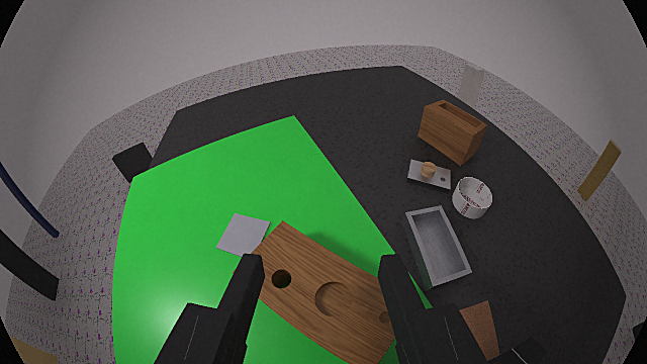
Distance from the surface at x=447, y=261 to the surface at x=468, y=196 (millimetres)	118 mm
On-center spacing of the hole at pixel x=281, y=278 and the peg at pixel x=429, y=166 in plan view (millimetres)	249 mm
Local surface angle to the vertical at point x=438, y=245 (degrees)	90 degrees
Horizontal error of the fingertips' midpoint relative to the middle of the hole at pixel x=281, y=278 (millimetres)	42 mm
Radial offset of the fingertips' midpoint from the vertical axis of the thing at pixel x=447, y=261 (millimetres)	135 mm
